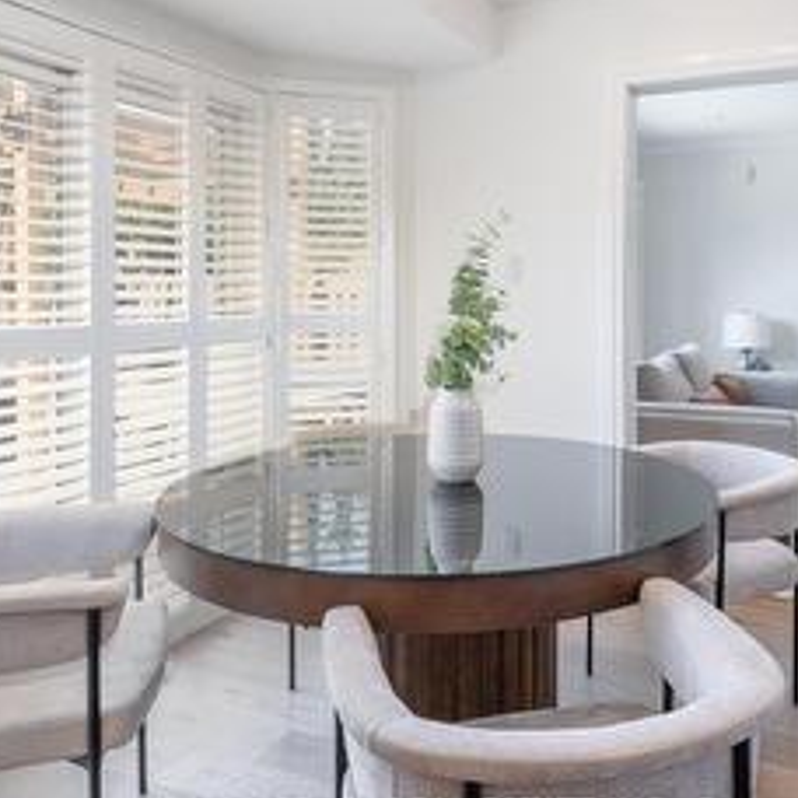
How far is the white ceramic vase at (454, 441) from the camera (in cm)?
193.9
